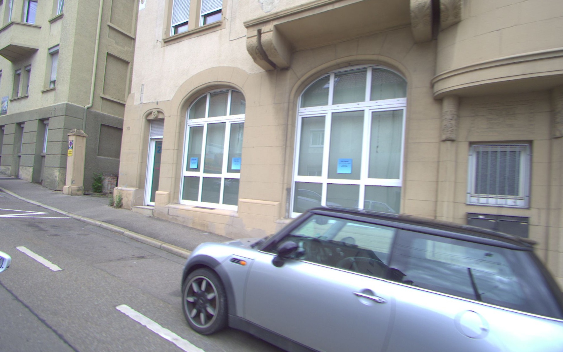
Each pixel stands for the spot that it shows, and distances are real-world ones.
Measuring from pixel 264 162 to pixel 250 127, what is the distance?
3.08 feet

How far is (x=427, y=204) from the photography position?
4.95 m

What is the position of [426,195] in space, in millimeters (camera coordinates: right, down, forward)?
(2458, 185, 4952)

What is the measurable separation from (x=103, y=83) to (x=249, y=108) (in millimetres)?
10061

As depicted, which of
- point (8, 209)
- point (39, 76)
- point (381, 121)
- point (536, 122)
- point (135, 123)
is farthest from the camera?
point (39, 76)

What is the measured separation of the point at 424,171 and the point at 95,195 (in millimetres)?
12703

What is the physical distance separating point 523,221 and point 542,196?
0.45 metres

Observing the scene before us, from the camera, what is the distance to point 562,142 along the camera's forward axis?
4007 millimetres

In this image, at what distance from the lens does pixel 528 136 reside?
4.31m

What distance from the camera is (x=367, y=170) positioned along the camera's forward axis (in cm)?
584

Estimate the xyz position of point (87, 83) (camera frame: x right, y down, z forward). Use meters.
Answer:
(-8.56, -4.25, 12.71)

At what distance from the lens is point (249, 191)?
687 cm

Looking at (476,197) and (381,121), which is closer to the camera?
(476,197)

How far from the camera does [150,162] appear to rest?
9520 millimetres

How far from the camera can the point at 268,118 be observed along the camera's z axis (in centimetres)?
676

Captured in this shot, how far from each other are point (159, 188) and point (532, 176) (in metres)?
8.56

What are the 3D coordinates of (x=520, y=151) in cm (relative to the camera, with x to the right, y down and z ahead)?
(372, -48, 452)

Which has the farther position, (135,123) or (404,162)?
(135,123)

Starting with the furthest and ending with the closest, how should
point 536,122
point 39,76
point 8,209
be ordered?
point 39,76 → point 8,209 → point 536,122

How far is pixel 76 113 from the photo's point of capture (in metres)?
12.3

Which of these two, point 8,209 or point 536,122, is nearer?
point 536,122

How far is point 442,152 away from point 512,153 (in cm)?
98

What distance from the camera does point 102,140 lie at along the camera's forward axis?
44.0 feet
